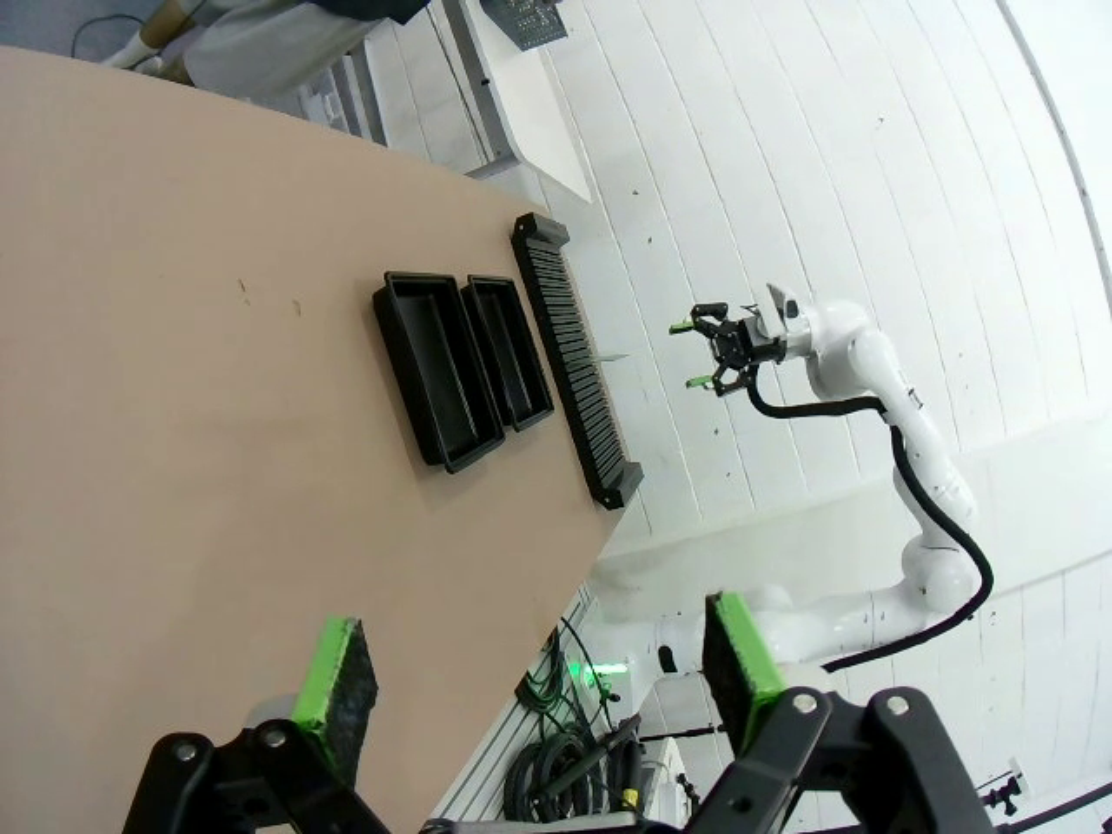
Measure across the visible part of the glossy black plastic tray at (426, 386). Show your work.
Actual span: about 19.1 cm
Edge pixels: (408, 272), (468, 465)
Span in pixels = sqrt((468 - 408)^2 + (465 - 272)^2) = 202 px
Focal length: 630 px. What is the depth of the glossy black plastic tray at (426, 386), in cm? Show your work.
Depth = focal length * actual span / span in pixels = 630 * 19.1 / 202 = 59.6 cm
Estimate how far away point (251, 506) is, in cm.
36.3
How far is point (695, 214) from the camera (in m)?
2.021
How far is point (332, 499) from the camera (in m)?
0.437
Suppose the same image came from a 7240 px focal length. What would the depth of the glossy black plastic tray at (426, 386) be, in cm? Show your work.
Depth = focal length * actual span / span in pixels = 7240 * 19.1 / 202 = 684.6 cm
